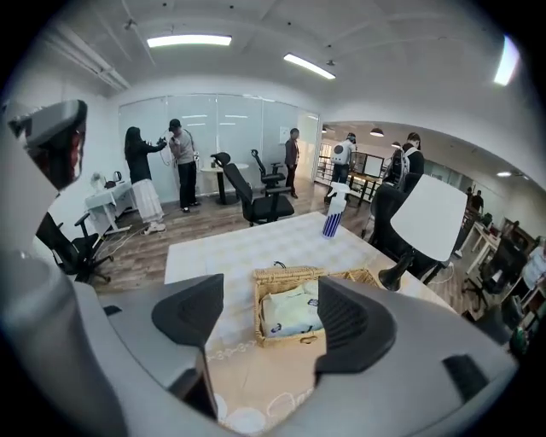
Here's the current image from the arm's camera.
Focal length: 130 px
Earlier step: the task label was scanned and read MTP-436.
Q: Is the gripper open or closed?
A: The gripper is open, with a gap between its two dark jaws.
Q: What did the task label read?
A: The task label read MTP-436.
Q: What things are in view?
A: A table with a checked cloth, a wicker basket holding pale cloth-like items, a spray bottle, office chairs, desks and several people are in view.
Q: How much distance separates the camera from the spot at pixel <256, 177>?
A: 3.41 m.
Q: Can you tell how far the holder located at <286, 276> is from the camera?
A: 0.28 m.
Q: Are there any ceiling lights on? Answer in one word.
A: Yes
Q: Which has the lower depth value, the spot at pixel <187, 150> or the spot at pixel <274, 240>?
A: The spot at pixel <274, 240>.
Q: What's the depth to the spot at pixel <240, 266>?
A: 0.40 m.
